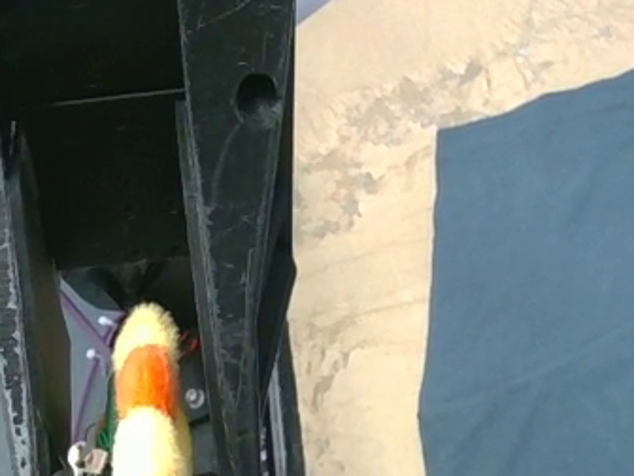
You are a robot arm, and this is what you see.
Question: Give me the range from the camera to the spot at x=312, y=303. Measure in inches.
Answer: 21.6

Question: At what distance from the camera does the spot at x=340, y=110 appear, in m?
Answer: 0.640

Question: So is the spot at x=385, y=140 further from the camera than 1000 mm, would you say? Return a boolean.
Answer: false

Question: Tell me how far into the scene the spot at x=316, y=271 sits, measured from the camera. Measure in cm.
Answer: 56.3

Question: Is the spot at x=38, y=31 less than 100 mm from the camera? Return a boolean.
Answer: false

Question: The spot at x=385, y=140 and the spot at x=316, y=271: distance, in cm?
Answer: 10.3

